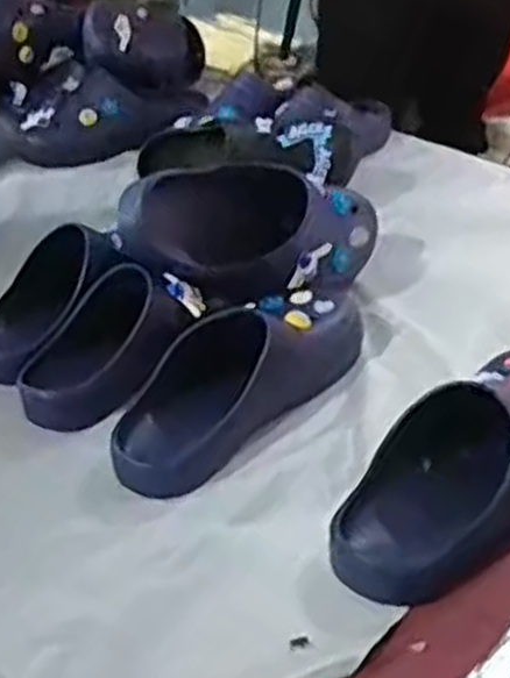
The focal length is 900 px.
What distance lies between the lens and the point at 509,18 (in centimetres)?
182.2

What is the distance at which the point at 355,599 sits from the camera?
0.659m

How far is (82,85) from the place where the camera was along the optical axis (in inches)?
55.44

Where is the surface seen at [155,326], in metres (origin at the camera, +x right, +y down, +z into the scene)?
(-0.097, -0.012, 0.868)

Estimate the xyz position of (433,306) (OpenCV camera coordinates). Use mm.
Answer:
(197, -35, 1031)

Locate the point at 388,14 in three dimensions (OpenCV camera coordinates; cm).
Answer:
(23.9, -59.1, 172.2)

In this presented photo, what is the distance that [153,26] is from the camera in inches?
58.13

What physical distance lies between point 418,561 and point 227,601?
0.471ft

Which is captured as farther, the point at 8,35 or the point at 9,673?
the point at 8,35

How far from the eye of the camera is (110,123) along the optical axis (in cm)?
139.5

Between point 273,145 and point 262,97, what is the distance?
10.82 inches

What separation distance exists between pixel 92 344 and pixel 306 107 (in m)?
0.539

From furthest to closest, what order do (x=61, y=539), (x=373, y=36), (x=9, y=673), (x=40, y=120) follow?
(x=373, y=36) → (x=40, y=120) → (x=61, y=539) → (x=9, y=673)

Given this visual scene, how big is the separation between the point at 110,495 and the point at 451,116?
140.4 cm

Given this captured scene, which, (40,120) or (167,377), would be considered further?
(40,120)

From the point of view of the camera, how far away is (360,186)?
4.208 feet

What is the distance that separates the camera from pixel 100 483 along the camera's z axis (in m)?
0.773

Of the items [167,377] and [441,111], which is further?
[441,111]

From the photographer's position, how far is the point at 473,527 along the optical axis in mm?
670

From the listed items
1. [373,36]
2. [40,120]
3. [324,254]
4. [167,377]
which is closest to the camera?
[167,377]

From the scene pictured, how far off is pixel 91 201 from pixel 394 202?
0.422 m

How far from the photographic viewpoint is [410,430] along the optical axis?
0.750 meters

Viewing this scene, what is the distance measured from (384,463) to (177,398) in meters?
0.191
